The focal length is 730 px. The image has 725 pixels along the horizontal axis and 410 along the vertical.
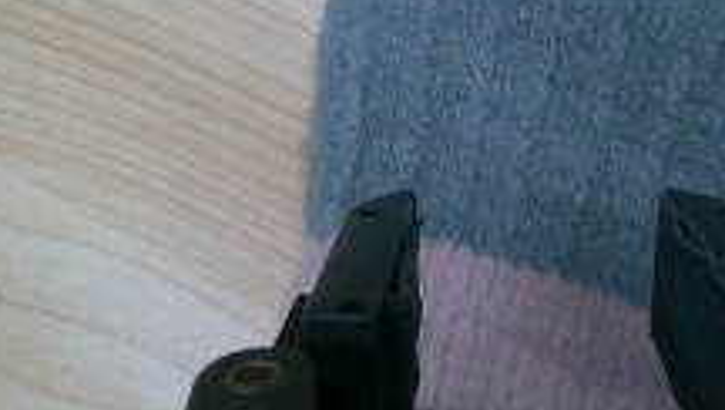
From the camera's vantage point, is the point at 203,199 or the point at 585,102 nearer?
the point at 585,102

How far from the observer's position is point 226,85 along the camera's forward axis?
16.2 cm

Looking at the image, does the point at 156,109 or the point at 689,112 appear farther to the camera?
the point at 156,109

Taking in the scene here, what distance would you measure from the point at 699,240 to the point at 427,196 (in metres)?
0.072

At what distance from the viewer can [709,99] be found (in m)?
0.134

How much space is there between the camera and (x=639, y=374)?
0.443 feet

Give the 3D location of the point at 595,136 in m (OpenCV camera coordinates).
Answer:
(0.046, -0.014, 0.139)

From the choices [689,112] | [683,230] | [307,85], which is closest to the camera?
[683,230]

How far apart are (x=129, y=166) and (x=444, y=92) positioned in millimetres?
70

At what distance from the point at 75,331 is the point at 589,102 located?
11.7 centimetres

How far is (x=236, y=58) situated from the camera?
0.530ft

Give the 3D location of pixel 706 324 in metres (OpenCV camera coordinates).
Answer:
(0.038, 0.013, 0.076)

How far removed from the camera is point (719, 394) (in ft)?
0.237

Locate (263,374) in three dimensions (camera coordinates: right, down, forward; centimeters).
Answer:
(-0.9, 1.6, 7.2)

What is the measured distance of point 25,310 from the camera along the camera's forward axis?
169 millimetres

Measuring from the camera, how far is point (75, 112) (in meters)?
0.170

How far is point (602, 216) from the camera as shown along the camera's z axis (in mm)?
138

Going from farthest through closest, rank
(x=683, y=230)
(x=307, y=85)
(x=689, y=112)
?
(x=307, y=85) > (x=689, y=112) > (x=683, y=230)

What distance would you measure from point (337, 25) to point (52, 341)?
0.296 feet

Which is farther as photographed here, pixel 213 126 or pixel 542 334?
pixel 213 126

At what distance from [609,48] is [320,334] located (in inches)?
3.75

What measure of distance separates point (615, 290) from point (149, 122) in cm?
10.4

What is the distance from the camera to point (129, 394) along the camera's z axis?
161mm
